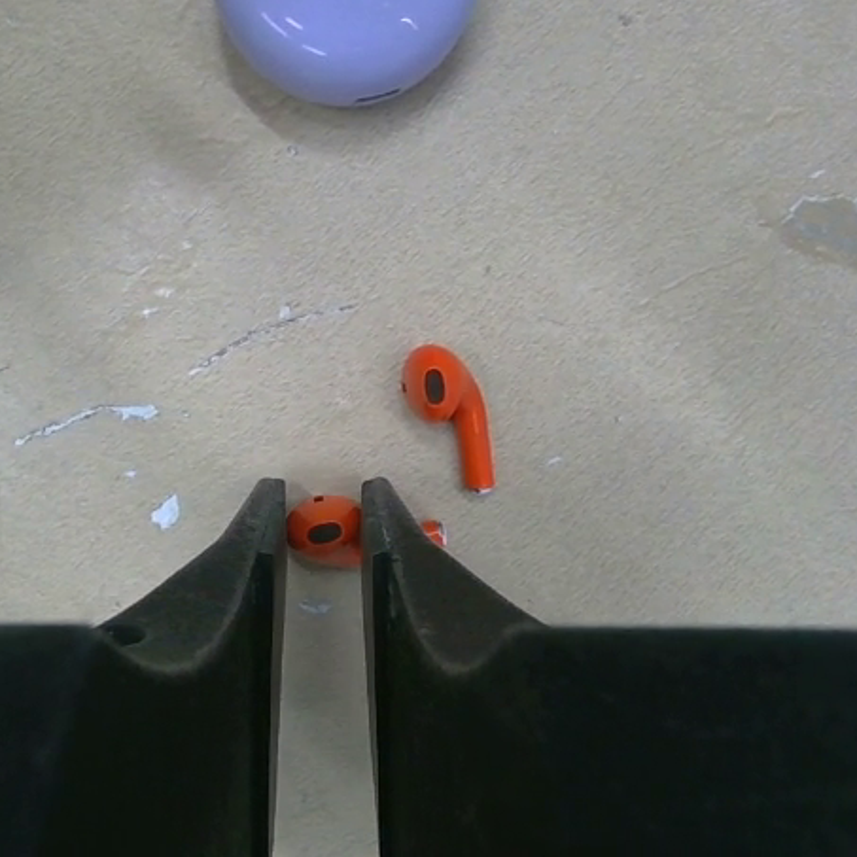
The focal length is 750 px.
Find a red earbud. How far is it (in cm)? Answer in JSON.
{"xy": [441, 390], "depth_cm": 14.0}
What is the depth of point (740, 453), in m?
0.16
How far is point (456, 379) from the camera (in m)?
0.14
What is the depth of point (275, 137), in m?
0.15
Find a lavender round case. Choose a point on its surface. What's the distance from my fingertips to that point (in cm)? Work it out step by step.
Where the fingertips would meet: at (324, 493), depth ≈ 15.0 cm
Lavender round case: at (345, 27), depth ≈ 12.8 cm
Forward = object depth - fingertip depth = 12.8 - 15.0 = -2.2 cm
Right of the fingertips ≈ 0.4 cm
Down from the fingertips ≈ -8.3 cm
Distance = √(forward² + right² + down²) = √((-2.2)² + 0.4² + (-8.3)²) = 8.6 cm
